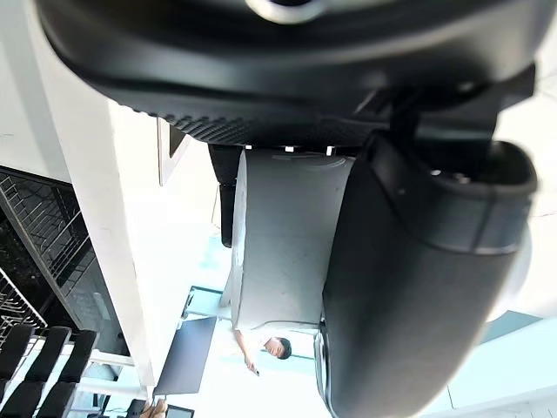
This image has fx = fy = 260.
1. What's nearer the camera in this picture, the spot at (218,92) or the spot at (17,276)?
The spot at (218,92)
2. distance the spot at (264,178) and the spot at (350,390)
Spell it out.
Two inches
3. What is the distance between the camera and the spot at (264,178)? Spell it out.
Three inches
